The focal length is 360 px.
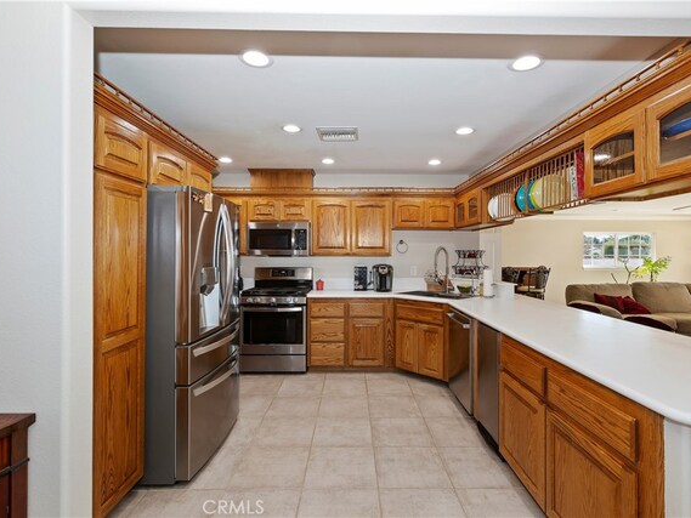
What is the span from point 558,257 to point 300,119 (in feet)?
24.4

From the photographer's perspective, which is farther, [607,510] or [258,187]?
[258,187]

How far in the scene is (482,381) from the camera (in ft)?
8.48

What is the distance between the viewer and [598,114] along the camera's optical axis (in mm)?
1903

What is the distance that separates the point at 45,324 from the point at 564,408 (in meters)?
2.00

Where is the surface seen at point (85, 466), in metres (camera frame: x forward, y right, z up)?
(1.27, -0.91, -0.73)

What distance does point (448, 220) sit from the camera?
14.4 feet

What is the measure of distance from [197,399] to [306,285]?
260 cm

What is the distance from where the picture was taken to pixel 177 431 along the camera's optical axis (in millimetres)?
2060

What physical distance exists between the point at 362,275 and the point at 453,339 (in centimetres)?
157

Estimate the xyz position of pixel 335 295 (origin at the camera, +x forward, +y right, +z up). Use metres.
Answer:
(4.15, -0.11, -0.42)

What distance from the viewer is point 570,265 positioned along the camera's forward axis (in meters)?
8.06

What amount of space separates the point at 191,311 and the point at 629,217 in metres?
9.36

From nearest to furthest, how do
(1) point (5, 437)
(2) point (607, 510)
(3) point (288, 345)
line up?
(1) point (5, 437), (2) point (607, 510), (3) point (288, 345)

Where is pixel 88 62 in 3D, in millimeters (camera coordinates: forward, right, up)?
(1264, -899, 687)

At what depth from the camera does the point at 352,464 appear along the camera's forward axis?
230cm

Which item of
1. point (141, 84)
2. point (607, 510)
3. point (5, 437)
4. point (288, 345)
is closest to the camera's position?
point (5, 437)

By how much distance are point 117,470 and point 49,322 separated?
1.10 meters

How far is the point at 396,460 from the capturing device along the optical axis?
7.65 feet

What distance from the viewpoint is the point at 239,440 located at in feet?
8.52

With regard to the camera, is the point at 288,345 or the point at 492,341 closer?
the point at 492,341

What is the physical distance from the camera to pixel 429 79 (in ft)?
6.99
